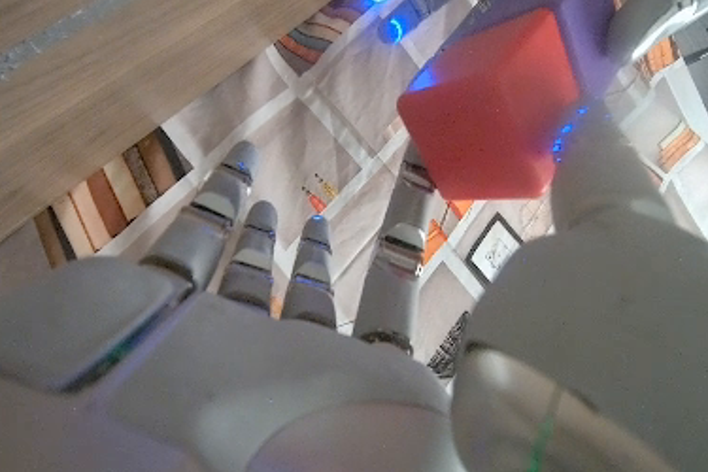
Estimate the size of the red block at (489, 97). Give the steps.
Actual size ≈ 5.4 cm
Endpoints: (466, 39), (529, 196)
Apparent size = √((529 - 466)² + (196 - 39)²) = 169 px
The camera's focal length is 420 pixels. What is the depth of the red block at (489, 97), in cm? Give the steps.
Depth = focal length × actual size / apparent size = 420 × 5.4 / 169 = 13.4 cm
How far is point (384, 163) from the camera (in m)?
0.61
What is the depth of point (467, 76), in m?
0.13
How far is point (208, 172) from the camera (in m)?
0.53
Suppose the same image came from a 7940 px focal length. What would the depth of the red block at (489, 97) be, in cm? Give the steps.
Depth = focal length × actual size / apparent size = 7940 × 5.4 / 169 = 253.7 cm
